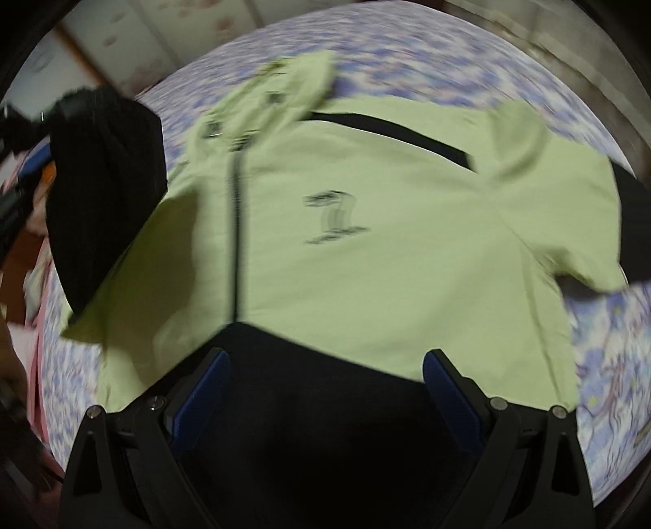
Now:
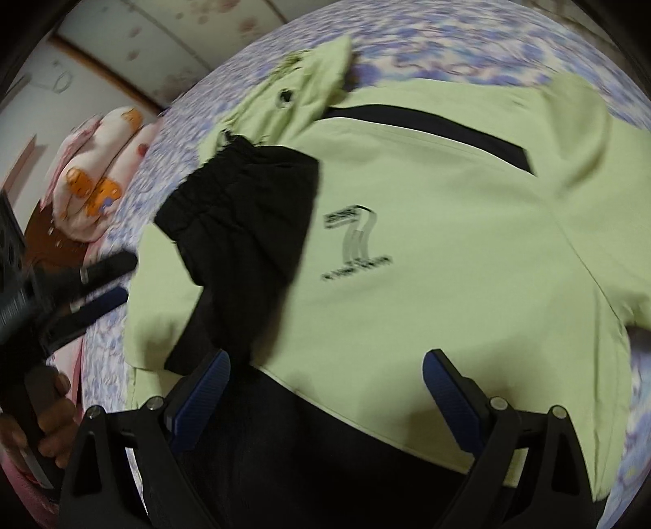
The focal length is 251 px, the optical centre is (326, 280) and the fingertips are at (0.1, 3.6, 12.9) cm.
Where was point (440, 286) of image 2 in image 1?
[400, 247]
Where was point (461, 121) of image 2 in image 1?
[420, 131]
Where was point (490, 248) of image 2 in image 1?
[439, 221]
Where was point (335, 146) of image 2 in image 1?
[318, 143]
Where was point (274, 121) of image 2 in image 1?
[261, 118]
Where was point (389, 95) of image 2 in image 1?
[364, 107]
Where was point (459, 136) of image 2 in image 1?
[418, 142]
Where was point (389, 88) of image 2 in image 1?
[364, 101]
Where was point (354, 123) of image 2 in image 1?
[335, 127]
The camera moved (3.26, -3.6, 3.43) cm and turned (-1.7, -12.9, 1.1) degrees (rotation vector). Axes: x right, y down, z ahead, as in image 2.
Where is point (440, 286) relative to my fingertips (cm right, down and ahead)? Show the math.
Same point in image 1: (400, 247)
Lens distortion: small
Without the rotation = (400, 247) rotated by (1.7, 12.9, -1.1) degrees = (467, 234)
Parallax in y = 234 - 286 = -52 px
Pixels from centre = 234 - 280 = -46 px
Depth = (focal length * move down - pixels from centre * move ahead) / parallax = (251 * (-3.6) - (-46) * 3.43) / (-52) = (-903.6 - (-157.78)) / (-52) = -745.82 / (-52) = 14.3 cm
Right of the camera ≈ 7.0 cm
Down from the camera ≈ 0.4 cm
From the fingertips = (right, down, depth) - fingertips = (7.0, 0.4, 14.3) - (0.1, 3.6, 12.9) = (6.9, -3.2, 1.4) cm
If I closed now, would that point be between the fingertips? no
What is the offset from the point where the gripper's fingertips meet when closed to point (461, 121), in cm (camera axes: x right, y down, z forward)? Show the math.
Same point in image 1: (420, 131)
Lens distortion: too large to triangulate
Estimated depth ≈ 14.9 cm
Right of the camera ≈ 10.8 cm
Down from the camera ≈ -12.8 cm
From the fingertips = (right, down, depth) - fingertips = (10.8, -12.8, 14.9) - (0.1, 3.6, 12.9) = (10.7, -16.4, 2.0) cm
If I closed now, would that point be between the fingertips? no
